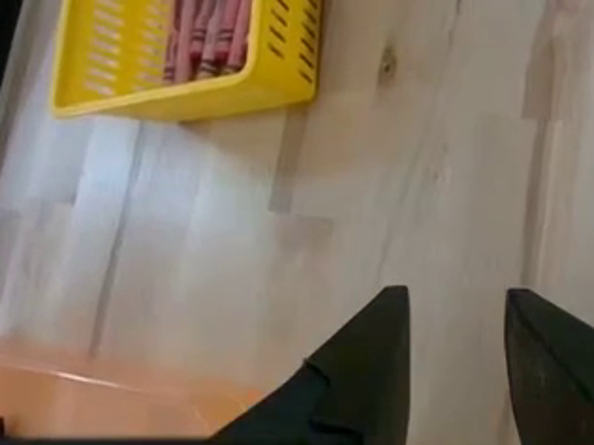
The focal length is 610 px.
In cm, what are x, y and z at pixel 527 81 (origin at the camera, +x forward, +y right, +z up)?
(21.6, 8.6, 5.3)

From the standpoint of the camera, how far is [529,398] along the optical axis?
0.283ft

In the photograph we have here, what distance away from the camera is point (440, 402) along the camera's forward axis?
0.714 ft

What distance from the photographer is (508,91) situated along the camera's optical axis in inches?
8.66

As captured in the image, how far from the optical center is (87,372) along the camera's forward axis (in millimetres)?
304

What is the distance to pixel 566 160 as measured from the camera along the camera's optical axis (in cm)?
20.3

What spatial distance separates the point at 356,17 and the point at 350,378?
22.4cm

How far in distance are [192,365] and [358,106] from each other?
0.14 m

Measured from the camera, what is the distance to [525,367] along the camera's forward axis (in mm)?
88

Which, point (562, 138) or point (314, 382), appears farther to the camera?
point (562, 138)

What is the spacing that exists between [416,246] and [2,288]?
25.9 cm

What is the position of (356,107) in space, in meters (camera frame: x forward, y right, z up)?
(0.259, 0.026, 0.049)

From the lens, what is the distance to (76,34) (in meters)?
0.29

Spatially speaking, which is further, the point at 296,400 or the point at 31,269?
the point at 31,269

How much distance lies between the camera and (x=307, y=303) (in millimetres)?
258

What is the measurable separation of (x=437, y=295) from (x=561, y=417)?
0.15 meters

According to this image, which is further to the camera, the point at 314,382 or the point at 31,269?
the point at 31,269

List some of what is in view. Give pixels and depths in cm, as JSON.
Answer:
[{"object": "yellow bin", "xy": [290, 4], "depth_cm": 24.8}]
